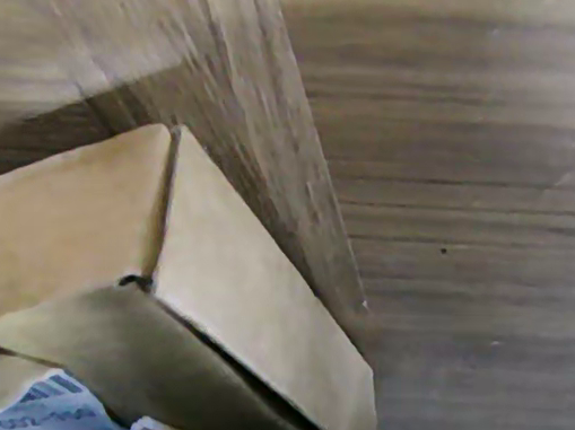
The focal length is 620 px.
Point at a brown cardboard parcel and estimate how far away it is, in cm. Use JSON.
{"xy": [112, 273], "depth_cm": 7.9}
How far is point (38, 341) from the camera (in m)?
0.088
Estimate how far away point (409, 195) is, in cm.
12.2
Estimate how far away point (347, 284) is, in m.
0.145
